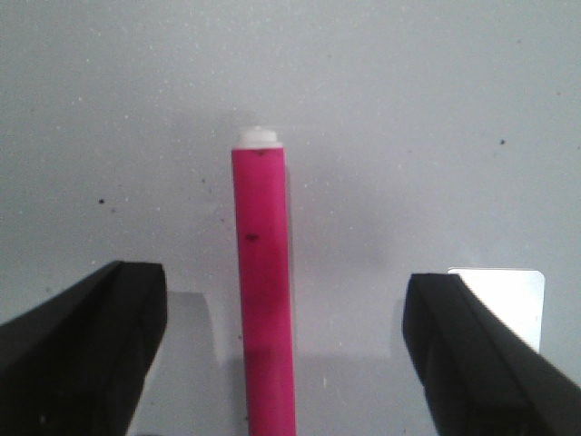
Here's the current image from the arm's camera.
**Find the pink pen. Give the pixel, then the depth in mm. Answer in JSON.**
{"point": [265, 291], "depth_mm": 137}

